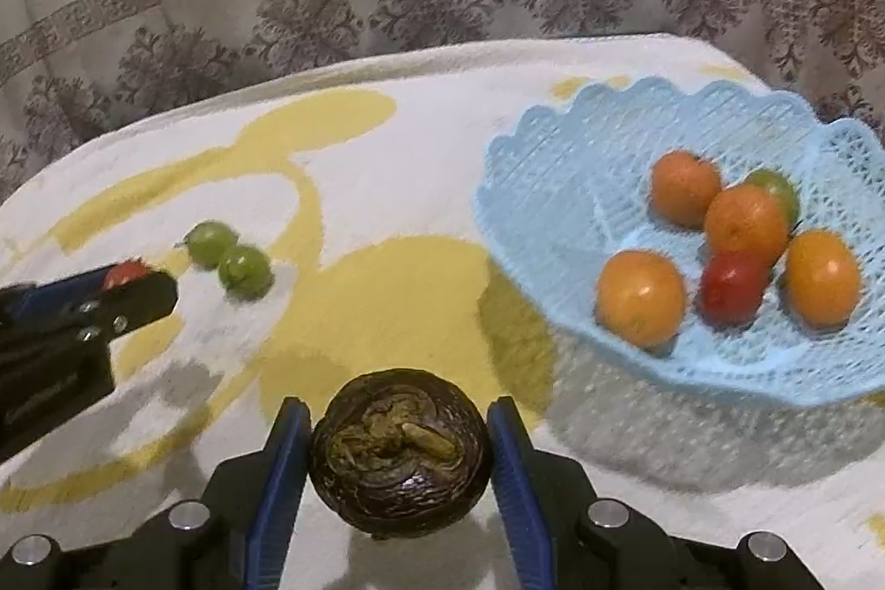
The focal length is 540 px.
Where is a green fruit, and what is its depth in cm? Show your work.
Pixel: (246, 270)
Edges: (223, 256), (268, 289)
Apparent span = sqrt((268 - 223)**2 + (289 - 256)**2) = 56 px
Actual span ~ 3.1 cm
Distance = focal length * actual span / apparent span = 540 * 3.1 / 56 = 29.9 cm
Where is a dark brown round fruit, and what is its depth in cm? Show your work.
Pixel: (401, 457)
Edges: (326, 413), (479, 497)
Apparent span = sqrt((479 - 326)**2 + (497 - 413)**2) = 175 px
Actual span ~ 3.8 cm
Distance = focal length * actual span / apparent span = 540 * 3.8 / 175 = 11.7 cm
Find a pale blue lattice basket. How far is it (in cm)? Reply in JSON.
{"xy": [564, 195], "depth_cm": 24.8}
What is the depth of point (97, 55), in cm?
57.7
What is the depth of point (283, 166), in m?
0.398
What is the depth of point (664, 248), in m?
0.234
